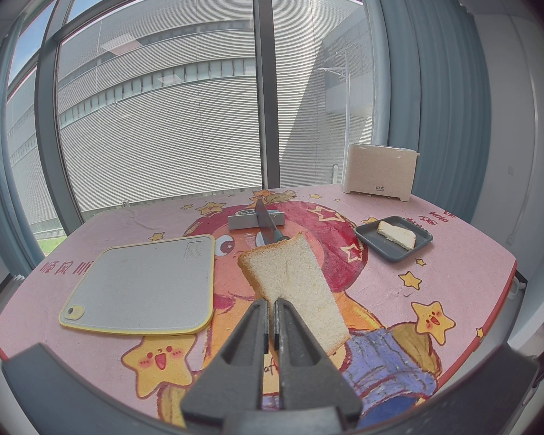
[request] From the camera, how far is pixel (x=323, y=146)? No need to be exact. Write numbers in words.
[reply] eighty-seven centimetres
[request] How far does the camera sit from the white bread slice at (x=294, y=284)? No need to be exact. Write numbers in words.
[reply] ten centimetres
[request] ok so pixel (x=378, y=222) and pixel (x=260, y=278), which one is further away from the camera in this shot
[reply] pixel (x=378, y=222)
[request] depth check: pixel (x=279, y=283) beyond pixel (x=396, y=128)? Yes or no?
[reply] no
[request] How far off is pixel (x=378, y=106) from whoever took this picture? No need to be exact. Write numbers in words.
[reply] sixty-eight centimetres
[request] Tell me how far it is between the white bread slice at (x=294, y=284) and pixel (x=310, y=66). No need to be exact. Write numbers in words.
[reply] ninety-nine centimetres
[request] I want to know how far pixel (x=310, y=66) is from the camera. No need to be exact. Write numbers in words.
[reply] sixty-six centimetres
